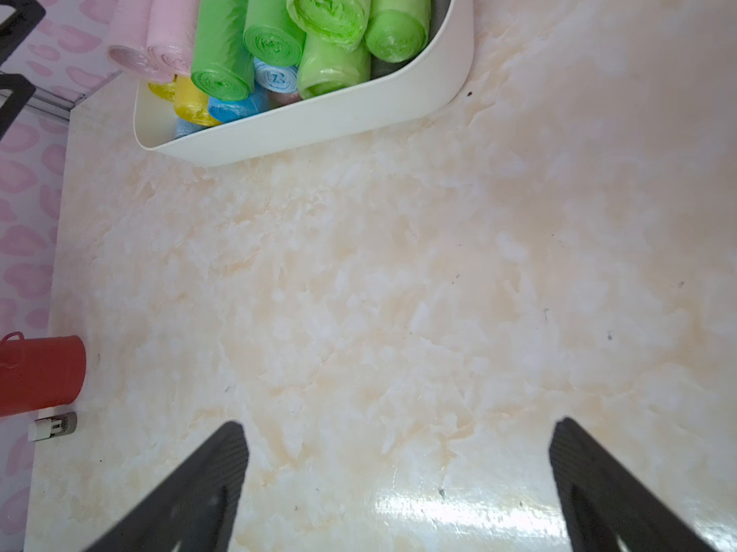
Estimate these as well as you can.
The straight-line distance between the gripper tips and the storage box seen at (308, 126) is 26.1 cm.
